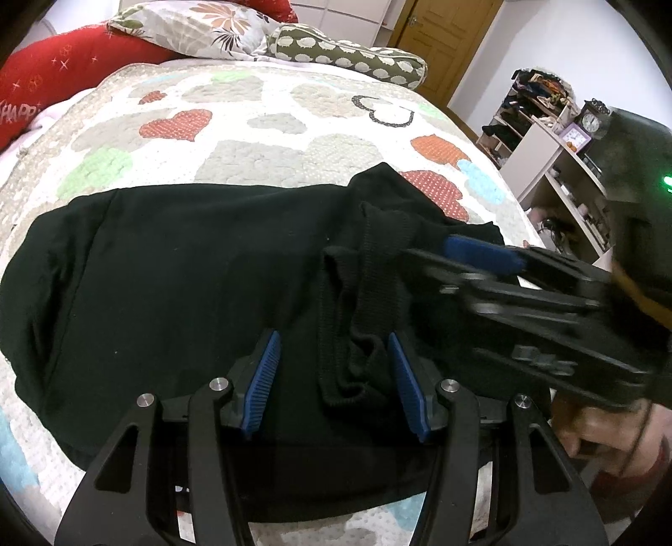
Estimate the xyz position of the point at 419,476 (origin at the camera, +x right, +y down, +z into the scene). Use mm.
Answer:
(44, 104, 98)

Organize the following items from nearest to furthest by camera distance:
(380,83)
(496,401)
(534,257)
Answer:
(496,401), (534,257), (380,83)

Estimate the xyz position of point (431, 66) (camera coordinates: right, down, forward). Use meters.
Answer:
(1.079, -2.278, 2.003)

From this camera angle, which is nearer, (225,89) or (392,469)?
(392,469)

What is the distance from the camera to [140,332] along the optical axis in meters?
0.10

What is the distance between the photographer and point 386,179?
0.20 meters

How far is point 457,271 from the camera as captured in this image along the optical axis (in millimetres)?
112

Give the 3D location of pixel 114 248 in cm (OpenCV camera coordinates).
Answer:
(-12.5, -1.5, 10.8)

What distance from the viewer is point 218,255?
0.421ft

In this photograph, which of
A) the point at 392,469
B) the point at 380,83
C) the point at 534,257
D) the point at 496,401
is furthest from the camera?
the point at 380,83

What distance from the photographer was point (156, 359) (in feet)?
0.31

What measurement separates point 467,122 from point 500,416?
3.15 metres

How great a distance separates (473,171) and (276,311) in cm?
35.4

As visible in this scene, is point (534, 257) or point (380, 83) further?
point (380, 83)

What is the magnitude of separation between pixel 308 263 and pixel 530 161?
170.5 centimetres

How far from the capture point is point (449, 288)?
110mm

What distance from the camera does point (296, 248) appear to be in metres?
0.14

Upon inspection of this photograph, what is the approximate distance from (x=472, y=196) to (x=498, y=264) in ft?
0.57

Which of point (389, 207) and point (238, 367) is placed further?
point (389, 207)

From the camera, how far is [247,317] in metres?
0.12

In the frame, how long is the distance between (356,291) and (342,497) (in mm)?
104

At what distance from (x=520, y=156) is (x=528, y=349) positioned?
1774 mm

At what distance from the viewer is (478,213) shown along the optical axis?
0.26 m
